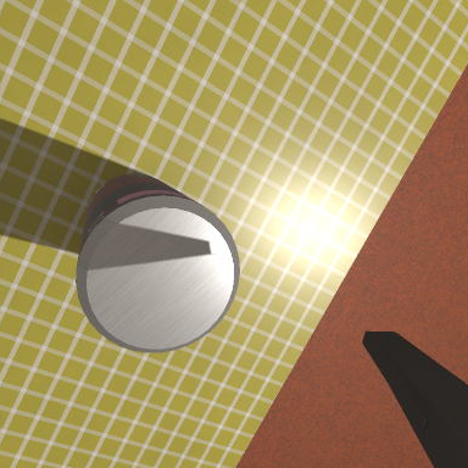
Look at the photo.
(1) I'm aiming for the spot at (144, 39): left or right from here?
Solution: left
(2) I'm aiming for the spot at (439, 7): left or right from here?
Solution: right
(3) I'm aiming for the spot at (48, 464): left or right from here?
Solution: left
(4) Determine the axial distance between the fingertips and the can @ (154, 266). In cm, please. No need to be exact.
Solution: 4 cm
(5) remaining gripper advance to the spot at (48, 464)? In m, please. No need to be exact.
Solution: 0.10 m
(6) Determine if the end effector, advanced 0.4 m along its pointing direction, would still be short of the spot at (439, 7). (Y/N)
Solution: N
